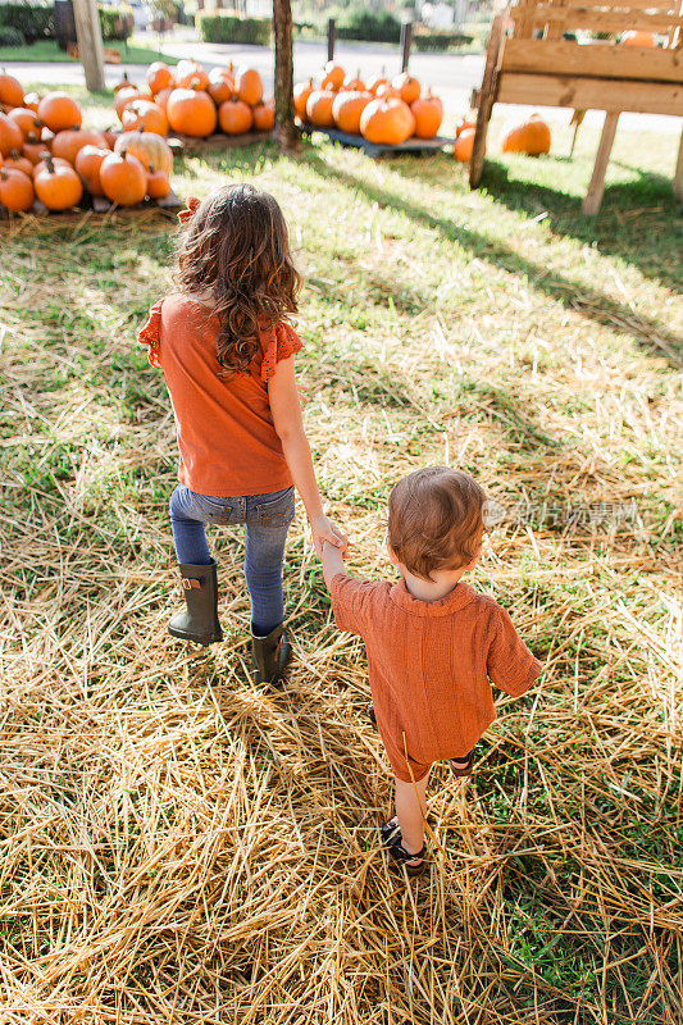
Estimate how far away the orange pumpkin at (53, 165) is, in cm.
533.0
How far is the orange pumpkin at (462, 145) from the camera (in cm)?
734.8
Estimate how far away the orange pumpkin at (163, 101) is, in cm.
747.3
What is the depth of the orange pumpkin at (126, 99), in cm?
690.6
